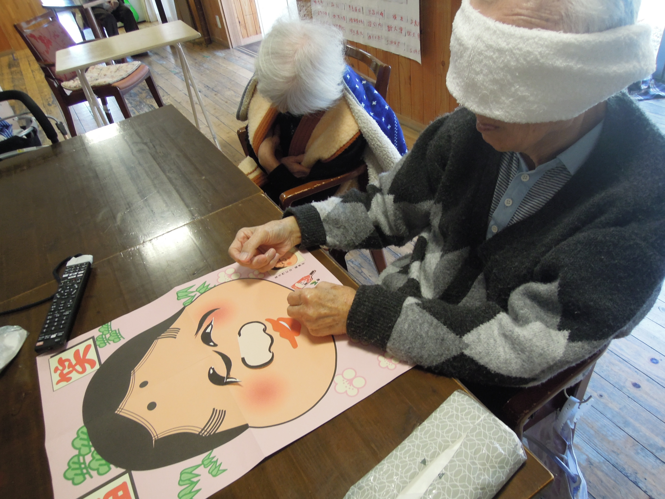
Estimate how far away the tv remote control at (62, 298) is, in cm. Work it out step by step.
Edges: (85, 255), (48, 350)
Physical size parallel to the image plane ≈ 19.4 cm
Apparent size = √((85 - 48)² + (350 - 255)²) = 102 px
Focal length ≈ 460 px
Depth = focal length × physical size / apparent size = 460 × 19.4 / 102 = 87.5 cm
